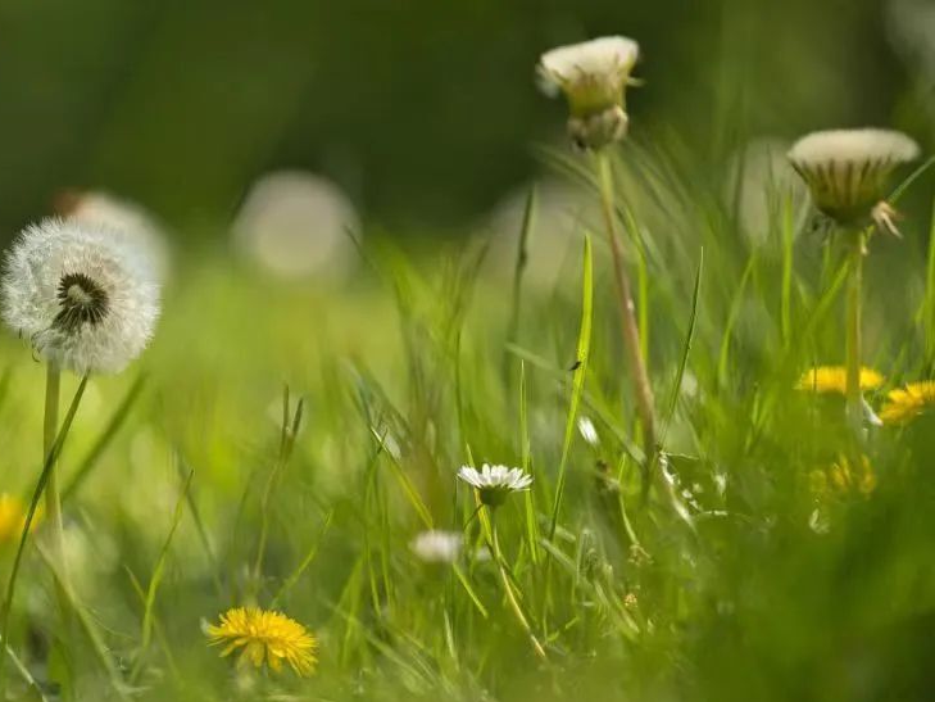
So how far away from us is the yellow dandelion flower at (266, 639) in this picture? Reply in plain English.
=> The range from the camera to the yellow dandelion flower at (266, 639) is 0.677 meters.
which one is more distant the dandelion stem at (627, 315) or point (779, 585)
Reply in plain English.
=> Of the pair the dandelion stem at (627, 315) and point (779, 585), the one farther out is the dandelion stem at (627, 315).
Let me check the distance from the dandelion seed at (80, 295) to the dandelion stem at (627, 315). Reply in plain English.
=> The distance of the dandelion seed at (80, 295) from the dandelion stem at (627, 315) is about 0.161 meters.
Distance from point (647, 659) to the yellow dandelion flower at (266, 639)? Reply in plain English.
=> Measured in 3D, the distance from the yellow dandelion flower at (266, 639) to point (647, 659) is 0.111 meters.
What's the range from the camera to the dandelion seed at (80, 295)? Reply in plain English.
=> The camera sees the dandelion seed at (80, 295) at a depth of 0.687 meters.
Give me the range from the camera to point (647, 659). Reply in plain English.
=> In this image, the depth of point (647, 659) is roughly 0.628 meters.
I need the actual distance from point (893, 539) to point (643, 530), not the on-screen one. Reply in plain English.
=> The estimated distance from point (643, 530) to point (893, 539) is 0.097 meters.
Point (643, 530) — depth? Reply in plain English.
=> Measured from the camera, point (643, 530) is 0.690 meters away.
